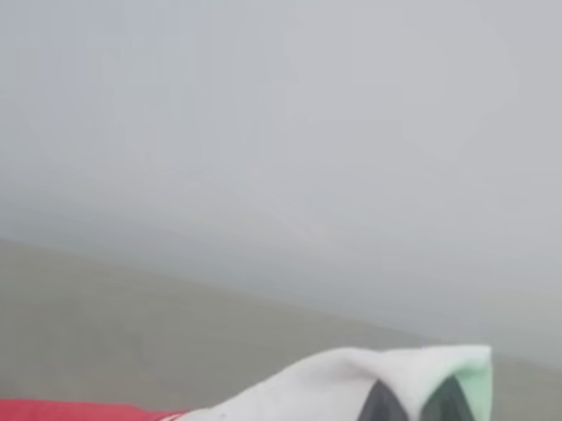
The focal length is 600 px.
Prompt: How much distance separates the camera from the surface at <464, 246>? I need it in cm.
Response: Depth: 57.9cm.

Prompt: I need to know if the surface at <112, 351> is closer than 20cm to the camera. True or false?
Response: false

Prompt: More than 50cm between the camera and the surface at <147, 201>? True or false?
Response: true

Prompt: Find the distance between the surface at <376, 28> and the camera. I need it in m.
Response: I'd estimate 0.485m.

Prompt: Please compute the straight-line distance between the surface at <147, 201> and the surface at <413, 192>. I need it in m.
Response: They're about 0.301m apart.

